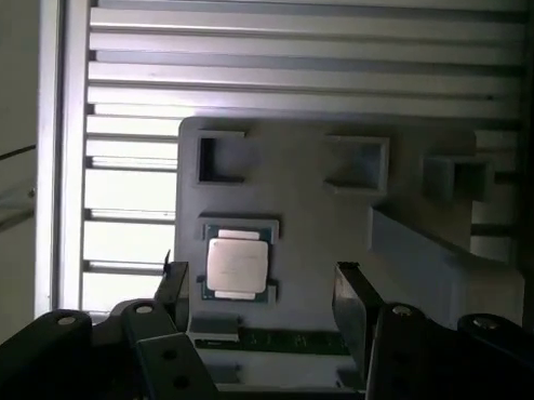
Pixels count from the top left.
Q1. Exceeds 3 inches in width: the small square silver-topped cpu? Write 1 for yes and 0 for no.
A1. 0

